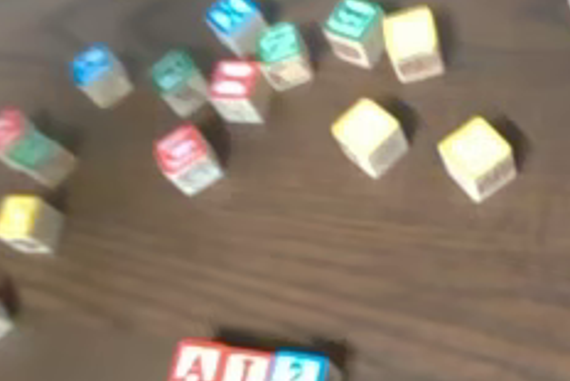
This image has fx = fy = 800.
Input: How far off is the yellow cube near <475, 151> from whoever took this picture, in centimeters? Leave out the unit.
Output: 44.4
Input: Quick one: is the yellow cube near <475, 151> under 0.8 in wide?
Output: no
